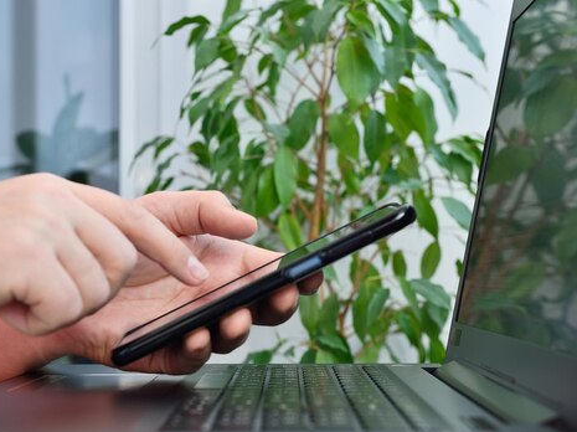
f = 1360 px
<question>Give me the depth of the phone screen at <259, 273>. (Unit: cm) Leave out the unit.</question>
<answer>65.4</answer>
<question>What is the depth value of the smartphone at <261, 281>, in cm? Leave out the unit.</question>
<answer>58.2</answer>
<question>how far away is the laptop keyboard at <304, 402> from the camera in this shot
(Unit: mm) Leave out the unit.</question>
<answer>532</answer>
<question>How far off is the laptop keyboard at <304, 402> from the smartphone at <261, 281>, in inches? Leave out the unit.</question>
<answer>2.8</answer>
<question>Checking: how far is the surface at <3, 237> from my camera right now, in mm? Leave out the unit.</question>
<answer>496</answer>
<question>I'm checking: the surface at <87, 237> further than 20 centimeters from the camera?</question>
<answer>Yes.</answer>
